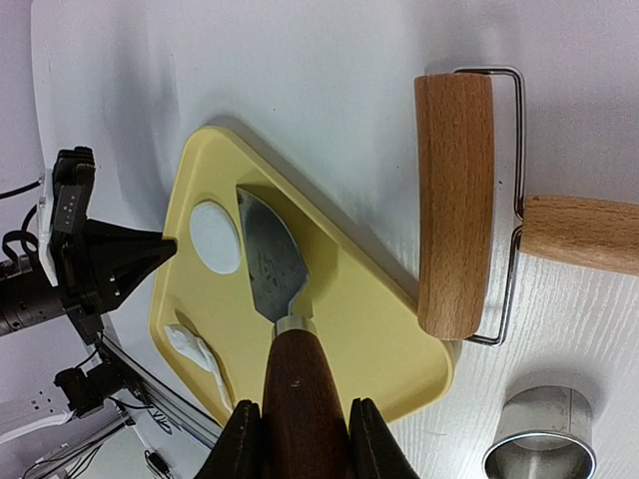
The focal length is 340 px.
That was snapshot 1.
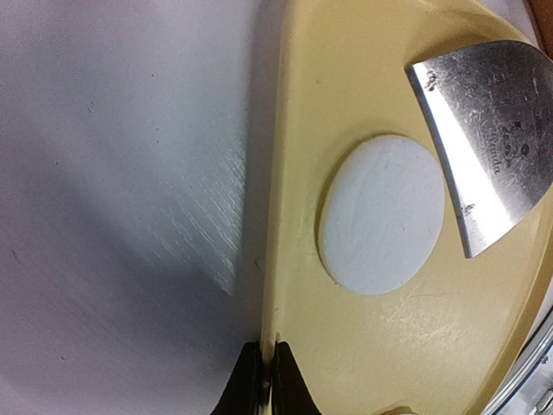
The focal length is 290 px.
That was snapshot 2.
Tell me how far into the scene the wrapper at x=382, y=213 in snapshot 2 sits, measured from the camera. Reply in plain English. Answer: The distance from the camera to the wrapper at x=382, y=213 in snapshot 2 is 0.089 meters.
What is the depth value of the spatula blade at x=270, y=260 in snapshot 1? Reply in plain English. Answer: Looking through the camera, the spatula blade at x=270, y=260 in snapshot 1 is about 0.195 meters away.
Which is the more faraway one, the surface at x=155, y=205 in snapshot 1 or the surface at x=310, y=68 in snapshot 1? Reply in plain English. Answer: Comparing how far the surface at x=155, y=205 in snapshot 1 and the surface at x=310, y=68 in snapshot 1 are from the camera, the farther is the surface at x=155, y=205 in snapshot 1.
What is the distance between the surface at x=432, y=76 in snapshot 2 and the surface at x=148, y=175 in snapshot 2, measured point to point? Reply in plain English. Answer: A string stretched from the surface at x=432, y=76 in snapshot 2 to the surface at x=148, y=175 in snapshot 2 would measure 0.094 meters.
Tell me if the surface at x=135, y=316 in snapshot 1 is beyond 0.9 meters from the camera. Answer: nope
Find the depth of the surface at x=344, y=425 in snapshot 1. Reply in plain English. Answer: The surface at x=344, y=425 in snapshot 1 is at a depth of 0.082 meters.
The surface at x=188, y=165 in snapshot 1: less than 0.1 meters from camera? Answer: nope
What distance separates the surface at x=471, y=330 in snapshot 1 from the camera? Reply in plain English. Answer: In camera coordinates, the surface at x=471, y=330 in snapshot 1 has a depth of 0.133 meters.
